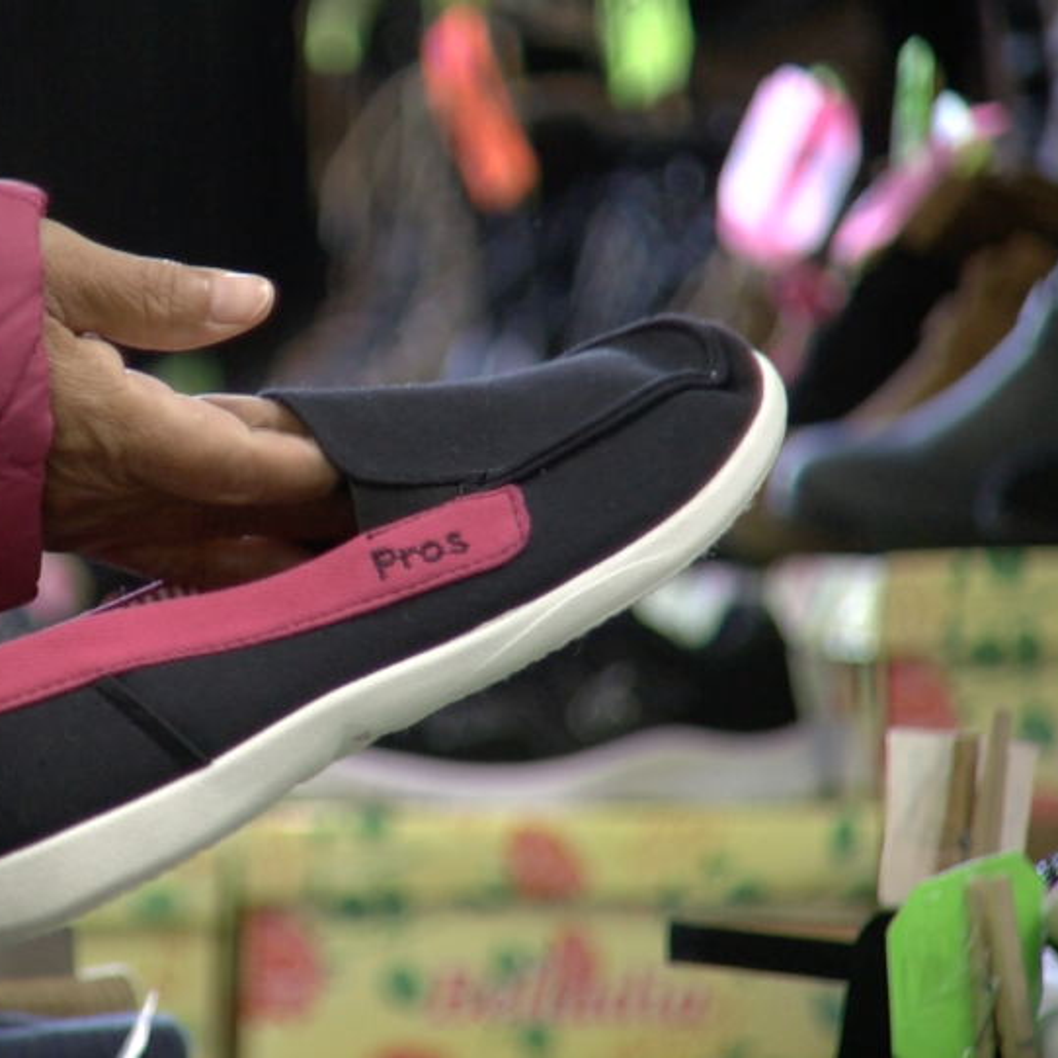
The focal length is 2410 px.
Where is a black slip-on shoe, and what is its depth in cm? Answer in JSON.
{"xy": [307, 639], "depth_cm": 61.1}
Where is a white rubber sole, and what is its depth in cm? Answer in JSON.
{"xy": [323, 731], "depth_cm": 60.8}
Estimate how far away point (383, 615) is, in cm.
61.6
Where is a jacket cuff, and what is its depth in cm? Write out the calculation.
Pixel: (8, 391)
Edges: (8, 180), (8, 606)
Size in pixels = 606 − 180 = 426 px
Actual size ≈ 9.9 cm
Depth = focal length × actual size / size in pixels = 2410 × 9.9 / 426 = 56.0 cm
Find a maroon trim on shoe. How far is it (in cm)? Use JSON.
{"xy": [178, 627], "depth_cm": 61.1}
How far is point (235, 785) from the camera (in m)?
0.594
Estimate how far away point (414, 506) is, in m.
0.619
